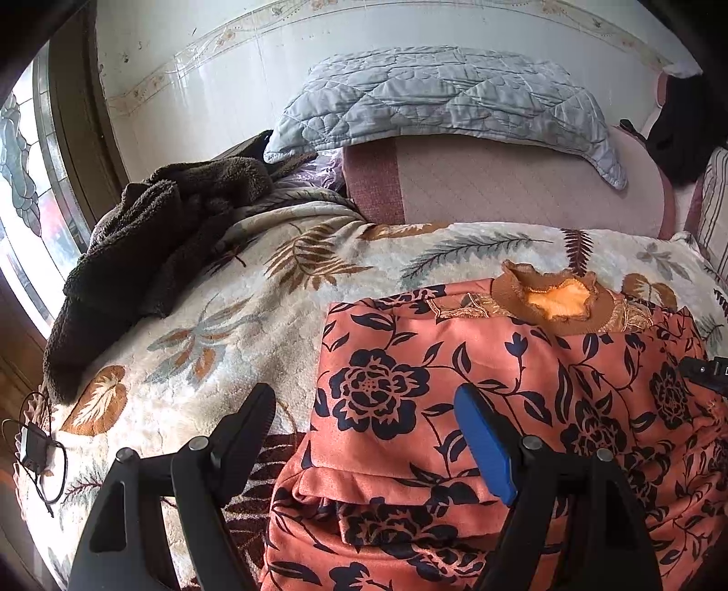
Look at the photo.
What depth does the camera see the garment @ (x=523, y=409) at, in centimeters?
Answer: 16.4 centimeters
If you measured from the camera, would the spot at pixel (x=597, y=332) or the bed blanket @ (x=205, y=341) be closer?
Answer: the spot at pixel (x=597, y=332)
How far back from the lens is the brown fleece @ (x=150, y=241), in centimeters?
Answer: 31.8 centimeters
